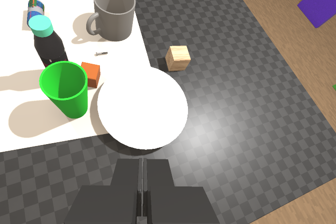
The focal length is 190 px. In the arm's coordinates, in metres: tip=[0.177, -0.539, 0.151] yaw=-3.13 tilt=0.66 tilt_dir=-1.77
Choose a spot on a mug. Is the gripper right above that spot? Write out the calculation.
Mug: at (111, 21)
Going straight down, the gripper lands at: (120, 182)
Offset right in the image ≈ -0.041 m
Offset up in the image ≈ 0.321 m
Image right, in the arm's axes = (cos(yaw), sin(yaw)) = (cos(-3.13), sin(-3.13)) = (-1.000, -0.012)
Image up, in the arm's axes = (-sin(yaw), cos(yaw)) = (0.012, -1.000)
Move = offset right × image right + offset up × image up = -0.041 × (-1.000, -0.012) + 0.321 × (0.012, -1.000) = (0.045, -0.321) m
Target = tip + move = (0.177, -0.539) + (0.045, -0.321) = (0.222, -0.860) m
Length of the move = √(0.045² + (-0.321)²) = 0.324 m
Lined up (within 0.02 m)? 0.324 ≥ 0.02, so no
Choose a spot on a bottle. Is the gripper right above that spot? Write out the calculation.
Bottle: at (47, 41)
Going straight down, the gripper lands at: (120, 182)
Offset right in the image ≈ -0.129 m
Offset up in the image ≈ 0.197 m
Image right, in the arm's axes = (cos(yaw), sin(yaw)) = (cos(-3.13), sin(-3.13)) = (-1.000, -0.012)
Image up, in the arm's axes = (-sin(yaw), cos(yaw)) = (0.012, -1.000)
Move = offset right × image right + offset up × image up = -0.129 × (-1.000, -0.012) + 0.197 × (0.012, -1.000) = (0.131, -0.195) m
Target = tip + move = (0.177, -0.539) + (0.131, -0.195) = (0.308, -0.734) m
Length of the move = √(0.131² + (-0.195)²) = 0.235 m
Lined up (within 0.02 m)? 0.235 ≥ 0.02, so no
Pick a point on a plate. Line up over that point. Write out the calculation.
Plate: at (142, 107)
Going straight down, the gripper lands at: (120, 182)
Offset right in the image ≈ 0.038 m
Offset up in the image ≈ 0.150 m
Image right, in the arm's axes = (cos(yaw), sin(yaw)) = (cos(-3.13), sin(-3.13)) = (-1.000, -0.012)
Image up, in the arm's axes = (-sin(yaw), cos(yaw)) = (0.012, -1.000)
Move = offset right × image right + offset up × image up = 0.038 × (-1.000, -0.012) + 0.150 × (0.012, -1.000) = (-0.036, -0.150) m
Target = tip + move = (0.177, -0.539) + (-0.036, -0.150) = (0.141, -0.689) m
Length of the move = √((-0.036)² + (-0.150)²) = 0.154 m
Lined up already (within 0.02 m)? 0.154 ≥ 0.02, so no
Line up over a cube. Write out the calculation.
Cube: at (92, 73)
Going straight down, the gripper lands at: (120, 182)
Offset right in the image ≈ -0.070 m
Offset up in the image ≈ 0.199 m
Image right, in the arm's axes = (cos(yaw), sin(yaw)) = (cos(-3.13), sin(-3.13)) = (-1.000, -0.012)
Image up, in the arm's axes = (-sin(yaw), cos(yaw)) = (0.012, -1.000)
Move = offset right × image right + offset up × image up = -0.070 × (-1.000, -0.012) + 0.199 × (0.012, -1.000) = (0.072, -0.198) m
Target = tip + move = (0.177, -0.539) + (0.072, -0.198) = (0.249, -0.737) m
Length of the move = √(0.072² + (-0.198)²) = 0.211 m
Lined up already (within 0.02 m)? 0.211 ≥ 0.02, so no
